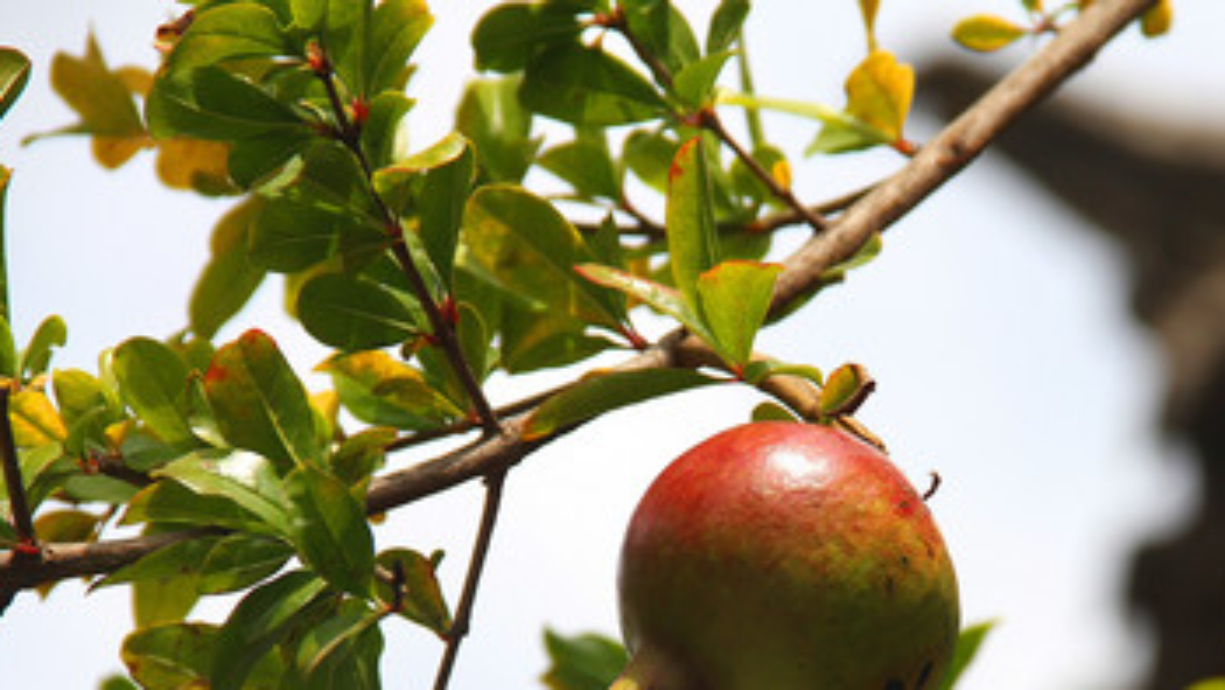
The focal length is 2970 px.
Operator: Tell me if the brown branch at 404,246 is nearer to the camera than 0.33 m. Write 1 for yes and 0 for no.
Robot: 0
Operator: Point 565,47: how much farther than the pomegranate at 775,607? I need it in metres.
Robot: 0.12 m
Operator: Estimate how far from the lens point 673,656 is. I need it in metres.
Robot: 0.63 m
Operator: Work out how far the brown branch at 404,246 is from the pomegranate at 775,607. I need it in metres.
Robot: 0.13 m
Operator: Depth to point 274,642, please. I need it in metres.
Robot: 0.65 m
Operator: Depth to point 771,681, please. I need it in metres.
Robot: 0.61 m
